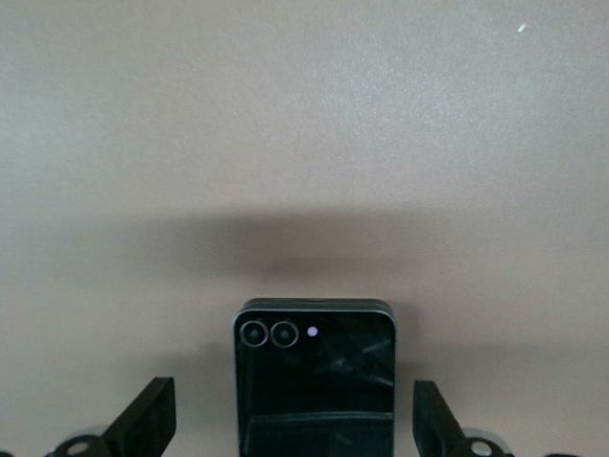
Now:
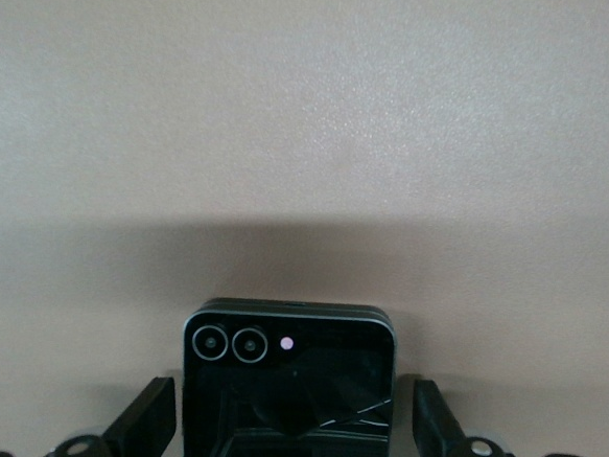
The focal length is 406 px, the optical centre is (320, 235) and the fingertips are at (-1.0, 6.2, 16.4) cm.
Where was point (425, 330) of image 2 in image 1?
[425, 310]
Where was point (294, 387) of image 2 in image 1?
[319, 367]
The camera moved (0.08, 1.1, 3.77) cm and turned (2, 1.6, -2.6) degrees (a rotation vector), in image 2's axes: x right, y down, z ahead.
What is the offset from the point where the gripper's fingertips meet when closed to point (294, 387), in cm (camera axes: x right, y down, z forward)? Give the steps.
In image 1: (319, 367)
Lens distortion: small
Corrected for the turn = (319, 367) rotated by (-2, -1.6, 2.6) degrees = (301, 383)
Shift in x = 301 − 294 = 7 px, too small to triangulate
Depth by eye ≈ 13.4 cm
Right of the camera = (x − centre x) × depth / focal length = (294 − 320) × 13.4 / 406 = -0.9 cm
Down from the camera = (y − centre y) × depth / focal length = (387 − 235) × 13.4 / 406 = 5.0 cm
Offset = (right, down, depth) − fingertips = (-0.9, 5.0, 13.4) − (-1.0, 6.2, 16.4) = (0.1, -1.2, -3.0) cm
Between the fingers? maybe
